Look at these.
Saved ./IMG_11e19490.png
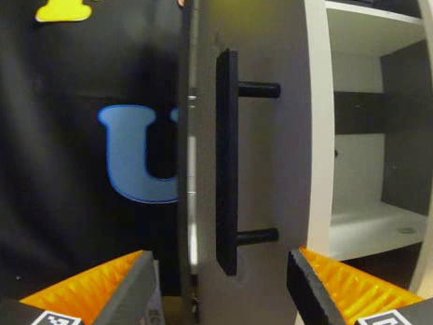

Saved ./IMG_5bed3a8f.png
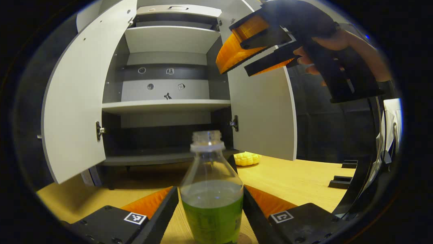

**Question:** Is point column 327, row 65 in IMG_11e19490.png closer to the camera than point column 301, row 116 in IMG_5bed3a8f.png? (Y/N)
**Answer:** Y.

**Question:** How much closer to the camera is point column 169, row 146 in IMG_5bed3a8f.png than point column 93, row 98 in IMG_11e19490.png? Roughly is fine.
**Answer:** 7 in.

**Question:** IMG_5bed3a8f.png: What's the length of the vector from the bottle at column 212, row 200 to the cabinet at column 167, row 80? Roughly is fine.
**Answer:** About 28 in.

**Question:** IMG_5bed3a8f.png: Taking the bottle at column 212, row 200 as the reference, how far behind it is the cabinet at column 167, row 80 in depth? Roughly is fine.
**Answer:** About 22 in.

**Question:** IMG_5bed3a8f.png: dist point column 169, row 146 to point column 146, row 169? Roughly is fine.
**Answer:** About 8 in.

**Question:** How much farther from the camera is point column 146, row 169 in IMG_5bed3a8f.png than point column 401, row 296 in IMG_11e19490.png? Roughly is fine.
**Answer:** 19 in.

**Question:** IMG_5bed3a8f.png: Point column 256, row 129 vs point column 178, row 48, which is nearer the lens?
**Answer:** Point column 256, row 129.

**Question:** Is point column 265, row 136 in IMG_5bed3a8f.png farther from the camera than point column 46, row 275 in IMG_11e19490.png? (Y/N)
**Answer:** N.

